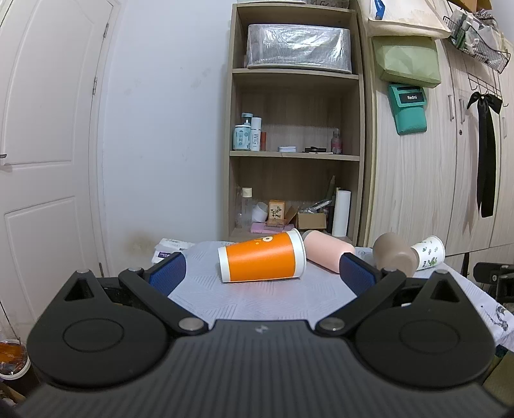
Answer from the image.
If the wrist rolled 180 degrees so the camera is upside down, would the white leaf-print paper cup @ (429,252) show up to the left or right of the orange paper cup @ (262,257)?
left
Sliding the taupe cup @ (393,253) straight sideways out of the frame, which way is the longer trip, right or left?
left
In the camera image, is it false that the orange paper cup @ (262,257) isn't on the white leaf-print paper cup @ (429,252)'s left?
yes
